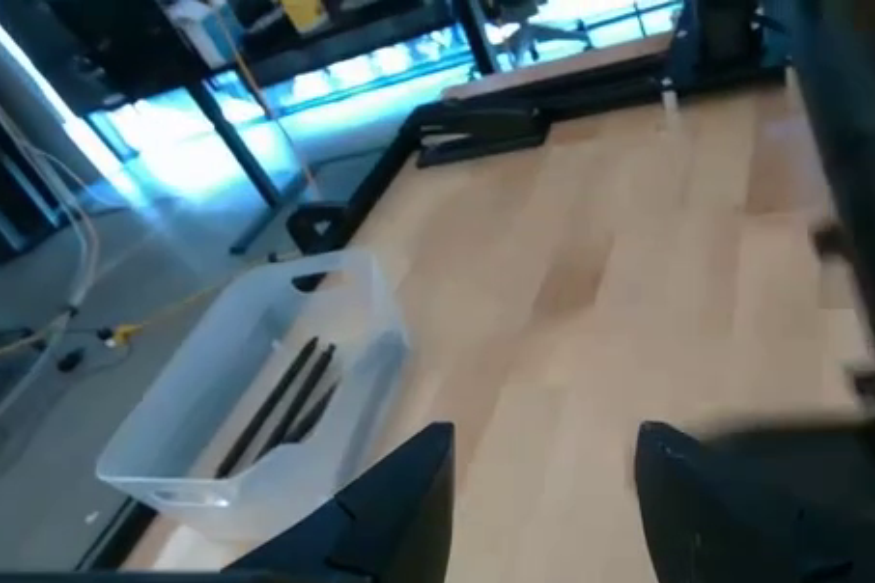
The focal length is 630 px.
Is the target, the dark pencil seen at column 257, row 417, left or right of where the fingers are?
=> left
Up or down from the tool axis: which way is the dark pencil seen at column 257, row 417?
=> down
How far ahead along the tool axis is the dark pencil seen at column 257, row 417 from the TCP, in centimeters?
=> about 32.7 cm
